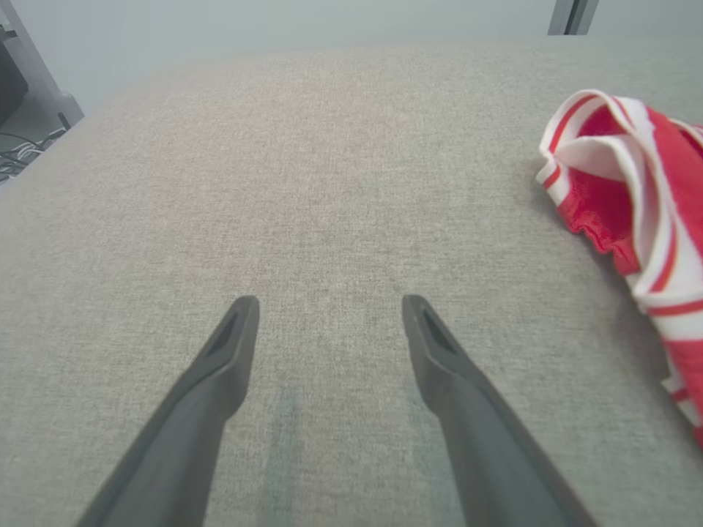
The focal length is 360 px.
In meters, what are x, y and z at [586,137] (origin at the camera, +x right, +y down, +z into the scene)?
(0.095, -0.051, 0.148)

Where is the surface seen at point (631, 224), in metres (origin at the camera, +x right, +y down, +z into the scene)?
(0.109, -0.015, 0.141)

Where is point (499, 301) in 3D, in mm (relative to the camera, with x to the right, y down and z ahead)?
(58, 15, 142)

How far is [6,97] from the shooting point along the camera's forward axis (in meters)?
1.27

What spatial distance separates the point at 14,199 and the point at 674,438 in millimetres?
373

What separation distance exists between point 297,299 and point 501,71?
24.2 centimetres

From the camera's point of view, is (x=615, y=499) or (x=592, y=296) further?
(x=592, y=296)

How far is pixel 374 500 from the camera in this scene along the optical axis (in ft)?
0.34

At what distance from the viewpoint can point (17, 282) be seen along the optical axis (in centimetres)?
17.3

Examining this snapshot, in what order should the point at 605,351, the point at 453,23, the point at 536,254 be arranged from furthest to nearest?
the point at 453,23 → the point at 536,254 → the point at 605,351

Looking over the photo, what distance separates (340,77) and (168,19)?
0.51m

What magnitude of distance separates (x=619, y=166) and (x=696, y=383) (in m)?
0.08

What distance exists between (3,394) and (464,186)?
0.744ft

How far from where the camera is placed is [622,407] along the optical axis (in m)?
0.12

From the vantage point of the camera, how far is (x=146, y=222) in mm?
190

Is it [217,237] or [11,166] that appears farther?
[11,166]

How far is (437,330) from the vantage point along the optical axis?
88 millimetres

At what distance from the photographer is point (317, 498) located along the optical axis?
0.11 m

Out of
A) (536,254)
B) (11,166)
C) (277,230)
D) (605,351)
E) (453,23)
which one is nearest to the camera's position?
(605,351)

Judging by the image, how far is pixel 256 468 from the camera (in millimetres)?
111

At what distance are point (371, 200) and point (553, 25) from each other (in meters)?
0.63

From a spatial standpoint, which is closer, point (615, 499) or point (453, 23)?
point (615, 499)

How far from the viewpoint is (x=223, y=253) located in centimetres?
16.9
